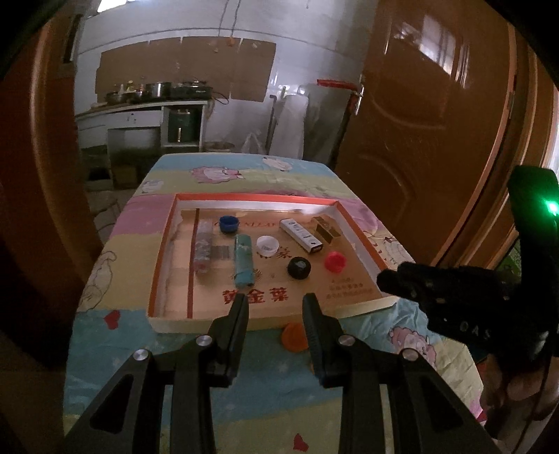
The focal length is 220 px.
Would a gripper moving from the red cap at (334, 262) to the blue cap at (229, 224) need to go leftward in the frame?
yes

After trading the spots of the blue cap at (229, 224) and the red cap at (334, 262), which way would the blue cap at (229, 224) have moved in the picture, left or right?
right

